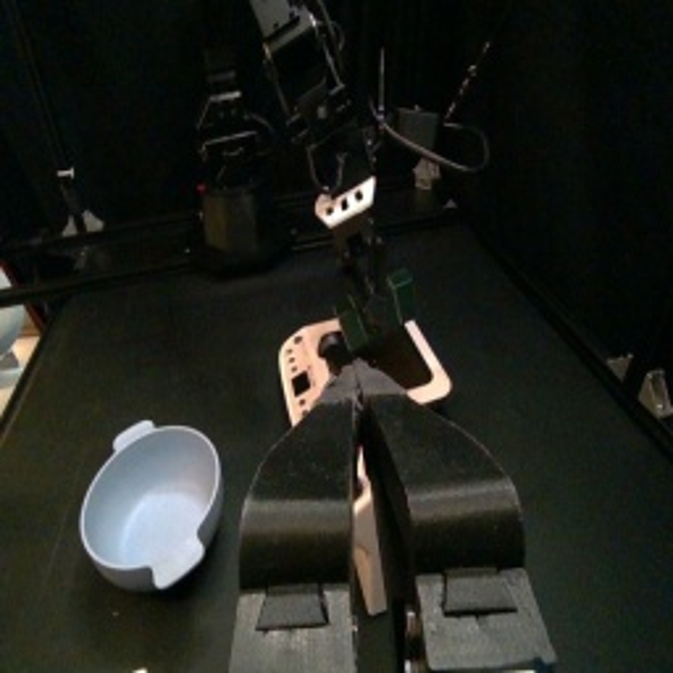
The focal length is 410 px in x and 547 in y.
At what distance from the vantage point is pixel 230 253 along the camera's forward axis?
2.302ft

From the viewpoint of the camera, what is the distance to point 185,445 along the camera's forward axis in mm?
404

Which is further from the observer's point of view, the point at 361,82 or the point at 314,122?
the point at 361,82

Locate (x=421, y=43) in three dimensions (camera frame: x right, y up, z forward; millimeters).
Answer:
(167, 437, 821)

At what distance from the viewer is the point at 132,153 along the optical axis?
81.7 cm

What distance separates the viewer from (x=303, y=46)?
1.258 ft

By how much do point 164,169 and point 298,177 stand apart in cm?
27.4

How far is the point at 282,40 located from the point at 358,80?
0.498m

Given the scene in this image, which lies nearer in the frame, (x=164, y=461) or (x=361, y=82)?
(x=164, y=461)

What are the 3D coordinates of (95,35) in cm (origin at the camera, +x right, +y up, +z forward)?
(-43.4, 40.1, 73.0)

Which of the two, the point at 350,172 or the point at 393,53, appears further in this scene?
the point at 393,53

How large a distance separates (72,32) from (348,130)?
629mm

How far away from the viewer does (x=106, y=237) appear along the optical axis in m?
0.807

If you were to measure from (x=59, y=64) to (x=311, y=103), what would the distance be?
0.626m

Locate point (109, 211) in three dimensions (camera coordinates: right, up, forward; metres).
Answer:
(-0.478, 0.192, 0.853)

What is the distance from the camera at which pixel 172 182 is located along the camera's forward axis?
2.792 ft

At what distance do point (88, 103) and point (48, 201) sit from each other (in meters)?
0.182

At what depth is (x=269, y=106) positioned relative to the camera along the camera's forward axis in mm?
830

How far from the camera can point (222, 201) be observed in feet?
2.191

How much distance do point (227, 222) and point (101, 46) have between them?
1.167 feet

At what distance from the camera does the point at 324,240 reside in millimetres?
761
